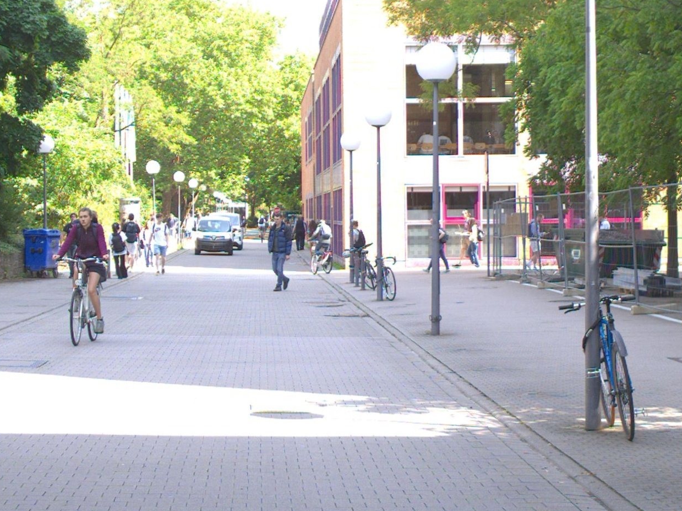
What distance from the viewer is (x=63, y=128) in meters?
60.7

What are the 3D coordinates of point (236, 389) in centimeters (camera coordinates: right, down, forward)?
(-99, 126, 1786)

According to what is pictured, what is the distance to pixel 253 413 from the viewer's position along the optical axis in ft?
51.4

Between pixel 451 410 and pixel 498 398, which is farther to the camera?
pixel 498 398

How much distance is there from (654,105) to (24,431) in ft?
53.4

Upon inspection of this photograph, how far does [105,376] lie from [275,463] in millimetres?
7054

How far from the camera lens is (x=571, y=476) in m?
11.9

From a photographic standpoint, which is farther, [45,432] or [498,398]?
[498,398]

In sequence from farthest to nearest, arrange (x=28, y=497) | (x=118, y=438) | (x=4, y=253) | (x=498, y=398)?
(x=4, y=253) > (x=498, y=398) > (x=118, y=438) > (x=28, y=497)

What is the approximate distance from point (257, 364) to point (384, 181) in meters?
41.7

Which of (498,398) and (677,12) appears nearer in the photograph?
(498,398)

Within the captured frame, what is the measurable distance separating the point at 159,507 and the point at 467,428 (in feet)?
14.7

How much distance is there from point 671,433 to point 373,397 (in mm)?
3863

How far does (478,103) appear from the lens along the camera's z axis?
62.6 metres

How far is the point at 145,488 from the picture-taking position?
11.2 meters

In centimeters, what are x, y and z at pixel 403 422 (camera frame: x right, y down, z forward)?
(50, 132, 1513)

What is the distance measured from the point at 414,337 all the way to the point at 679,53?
1027cm

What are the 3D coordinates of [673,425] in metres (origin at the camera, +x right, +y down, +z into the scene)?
(2.52, 1.28, 14.43)

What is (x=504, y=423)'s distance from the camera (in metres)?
15.1

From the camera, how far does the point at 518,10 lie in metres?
47.5

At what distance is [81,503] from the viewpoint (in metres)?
10.5

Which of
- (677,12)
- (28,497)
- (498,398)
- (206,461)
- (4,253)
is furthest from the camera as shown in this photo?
(4,253)

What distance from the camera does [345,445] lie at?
13.4 meters
